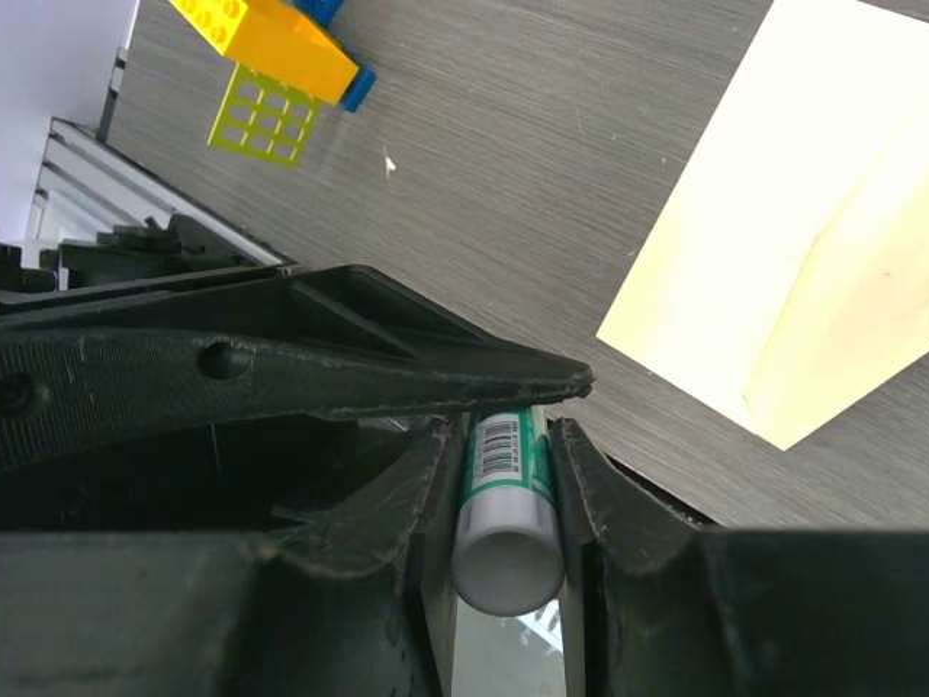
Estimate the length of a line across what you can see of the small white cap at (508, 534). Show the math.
Real span ≈ 2.2 cm
Edges: (508, 487), (508, 616)
Apparent span = 616 − 487 = 129 px
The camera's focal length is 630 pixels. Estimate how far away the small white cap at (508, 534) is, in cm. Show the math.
Depth = focal length × real span / apparent span = 630 × 2.2 / 129 = 10.7 cm
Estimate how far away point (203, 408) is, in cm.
12.3
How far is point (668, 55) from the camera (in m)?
0.360
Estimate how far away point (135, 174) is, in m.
0.566
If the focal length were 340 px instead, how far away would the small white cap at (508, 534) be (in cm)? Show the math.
Depth = focal length × real span / apparent span = 340 × 2.2 / 129 = 5.8 cm
